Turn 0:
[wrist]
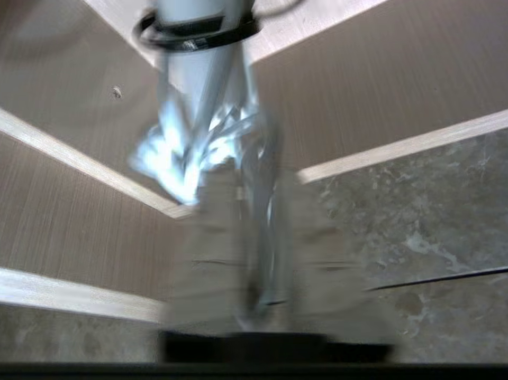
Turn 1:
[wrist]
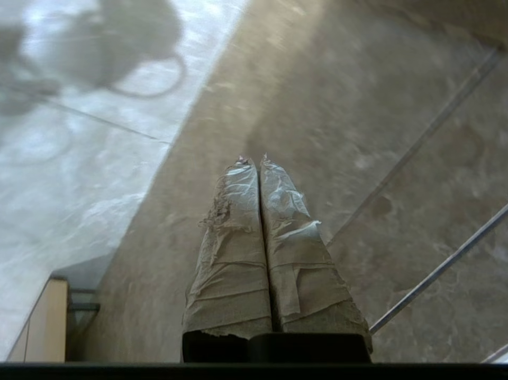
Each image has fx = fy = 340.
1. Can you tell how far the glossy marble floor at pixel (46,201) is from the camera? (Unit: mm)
674
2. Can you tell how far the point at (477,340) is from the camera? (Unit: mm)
243
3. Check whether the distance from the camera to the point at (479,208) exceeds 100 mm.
yes
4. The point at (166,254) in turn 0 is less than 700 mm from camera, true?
yes
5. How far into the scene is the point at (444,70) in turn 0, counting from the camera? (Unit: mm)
225
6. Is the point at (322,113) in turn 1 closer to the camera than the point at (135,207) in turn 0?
no
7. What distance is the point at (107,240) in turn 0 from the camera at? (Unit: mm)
236
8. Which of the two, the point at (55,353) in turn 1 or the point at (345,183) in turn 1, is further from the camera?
point at (55,353) in turn 1
